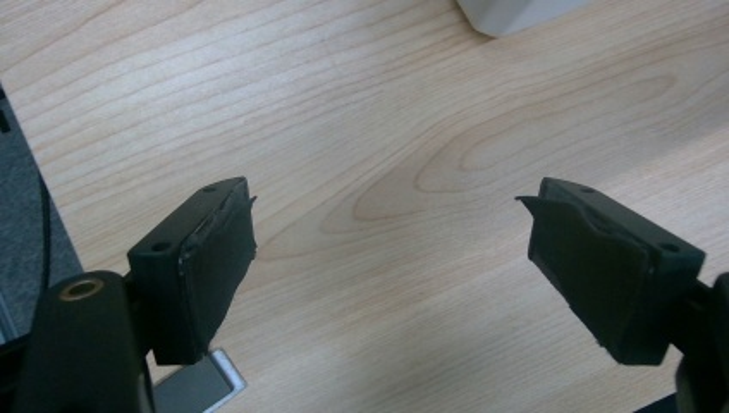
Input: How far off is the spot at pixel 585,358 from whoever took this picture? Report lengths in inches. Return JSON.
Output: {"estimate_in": 6.8}
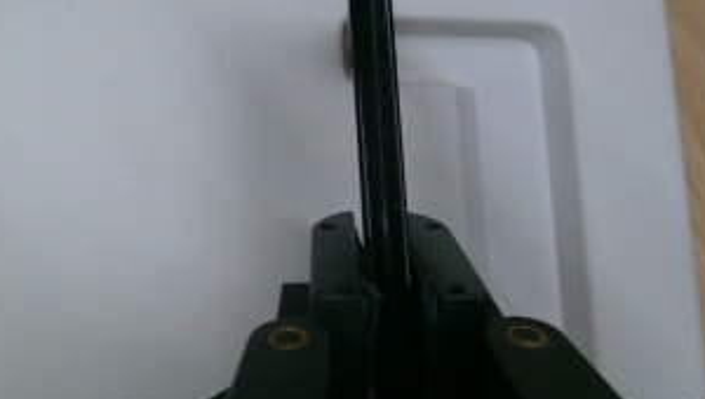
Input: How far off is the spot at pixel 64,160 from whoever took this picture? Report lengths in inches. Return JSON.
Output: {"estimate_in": 5.1}
